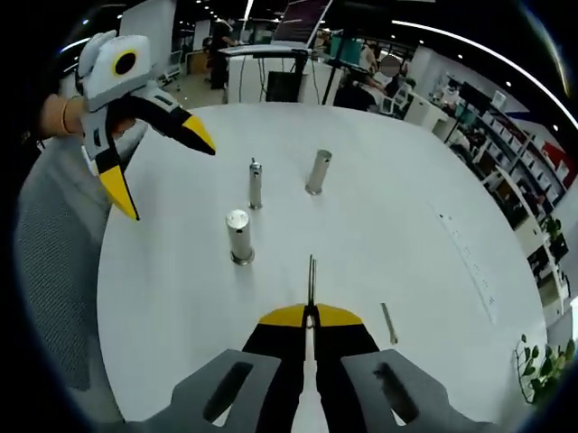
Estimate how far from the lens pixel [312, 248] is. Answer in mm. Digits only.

222

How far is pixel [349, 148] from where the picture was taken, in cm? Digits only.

38.7

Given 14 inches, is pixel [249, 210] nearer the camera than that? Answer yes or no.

Yes.

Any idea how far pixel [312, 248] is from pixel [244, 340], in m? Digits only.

0.127

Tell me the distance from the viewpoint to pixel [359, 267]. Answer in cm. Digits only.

21.8

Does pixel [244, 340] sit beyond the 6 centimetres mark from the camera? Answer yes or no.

Yes.

